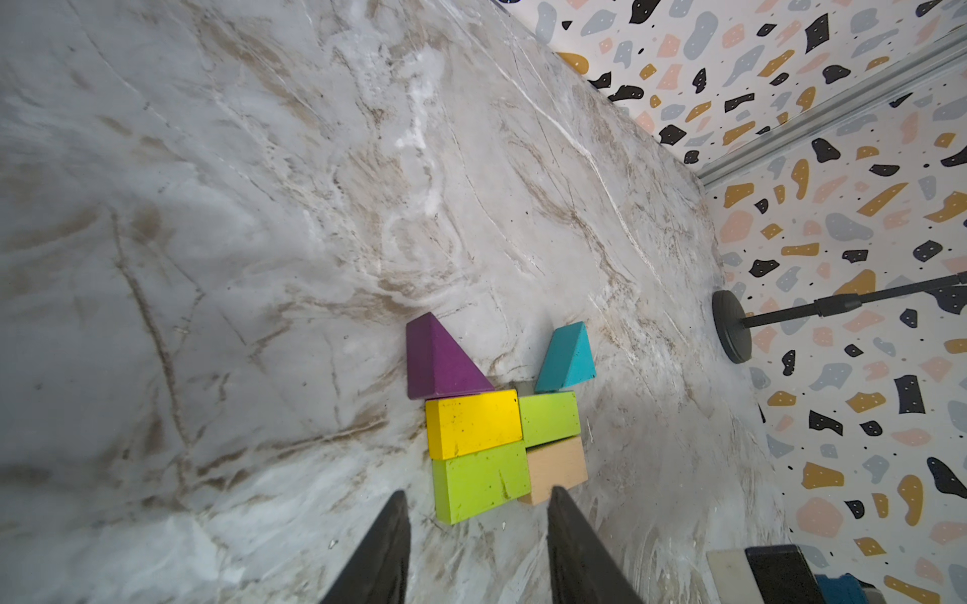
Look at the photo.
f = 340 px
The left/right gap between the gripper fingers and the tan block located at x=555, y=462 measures 5.2 cm right.
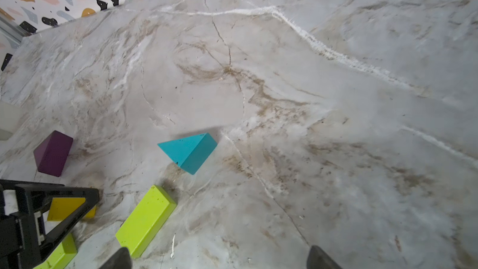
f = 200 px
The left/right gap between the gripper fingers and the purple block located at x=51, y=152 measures 23.6 cm left.
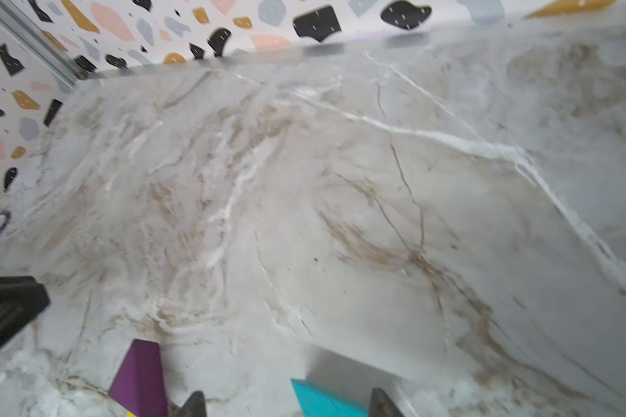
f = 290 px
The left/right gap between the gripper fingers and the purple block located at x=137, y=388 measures 11.3 cm left.
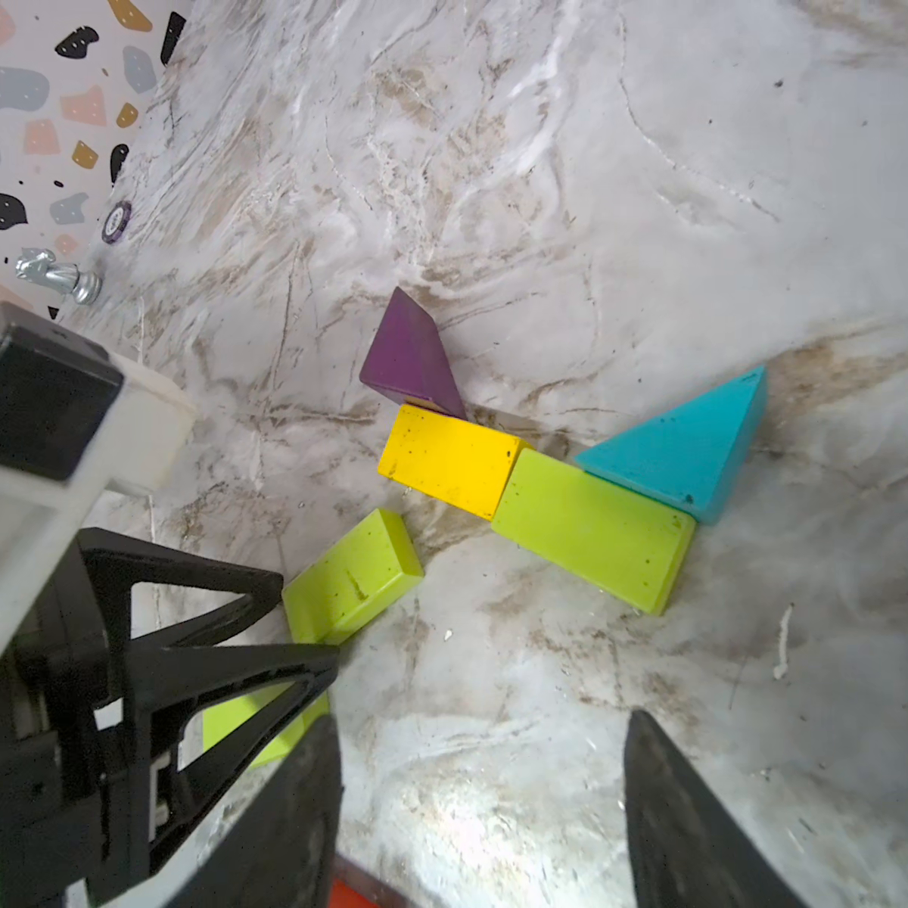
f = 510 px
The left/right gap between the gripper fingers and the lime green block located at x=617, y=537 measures 4.0 cm right.
